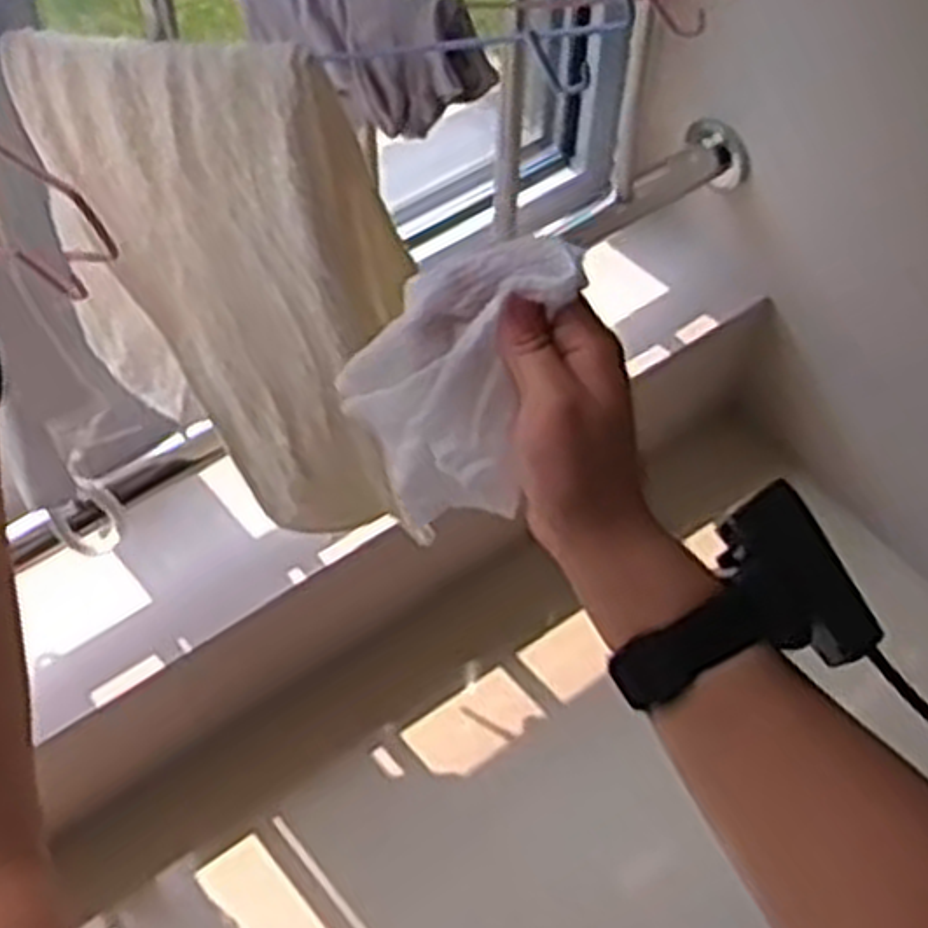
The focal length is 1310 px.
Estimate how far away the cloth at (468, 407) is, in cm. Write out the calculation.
Edges: (512, 238), (421, 542)
True size ~ 13.0 cm
Apparent size = sqrt((512 - 421)**2 + (542 - 238)**2) = 317 px
Distance = focal length * true size / apparent size = 1310 * 13.0 / 317 = 53.7 cm
